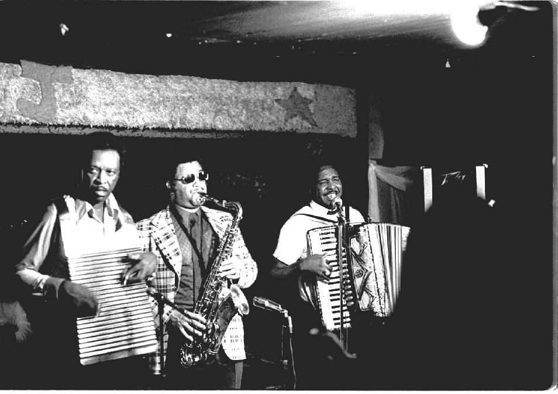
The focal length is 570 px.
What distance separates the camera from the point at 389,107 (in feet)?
16.8

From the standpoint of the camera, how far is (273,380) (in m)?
4.07

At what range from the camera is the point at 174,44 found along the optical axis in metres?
3.90

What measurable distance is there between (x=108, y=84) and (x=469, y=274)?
277cm

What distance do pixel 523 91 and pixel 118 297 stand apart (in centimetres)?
357

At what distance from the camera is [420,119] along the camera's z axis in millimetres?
5207

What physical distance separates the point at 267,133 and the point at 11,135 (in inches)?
73.3

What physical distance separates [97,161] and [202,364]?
1496 mm

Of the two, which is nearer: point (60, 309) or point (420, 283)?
point (60, 309)

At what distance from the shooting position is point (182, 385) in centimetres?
379

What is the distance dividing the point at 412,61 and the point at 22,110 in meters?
2.99

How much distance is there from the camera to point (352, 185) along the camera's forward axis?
504 cm

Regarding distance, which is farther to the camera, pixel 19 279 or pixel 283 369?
pixel 283 369

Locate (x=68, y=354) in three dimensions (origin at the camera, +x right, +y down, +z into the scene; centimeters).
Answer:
(-127, 95, 347)

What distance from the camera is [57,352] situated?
3.50 meters

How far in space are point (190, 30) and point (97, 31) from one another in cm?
60

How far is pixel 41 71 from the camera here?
3.82 meters

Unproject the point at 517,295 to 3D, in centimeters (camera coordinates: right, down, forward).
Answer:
(170, 70, 410)

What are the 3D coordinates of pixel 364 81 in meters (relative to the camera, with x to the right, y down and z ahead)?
(0.74, -1.01, 4.98)

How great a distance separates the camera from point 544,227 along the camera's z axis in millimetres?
4422

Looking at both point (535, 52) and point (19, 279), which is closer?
point (19, 279)
